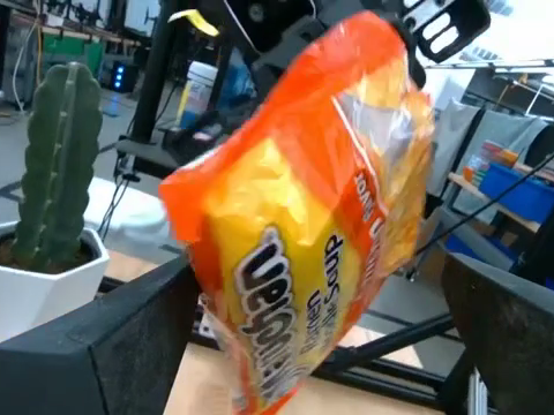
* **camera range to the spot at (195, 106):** 45 in
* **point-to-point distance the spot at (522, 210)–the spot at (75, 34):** 193 in
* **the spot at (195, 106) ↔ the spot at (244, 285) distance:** 45 in
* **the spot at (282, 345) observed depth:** 4 in
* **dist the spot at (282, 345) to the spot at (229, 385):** 19 in
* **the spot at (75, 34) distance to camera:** 175 in
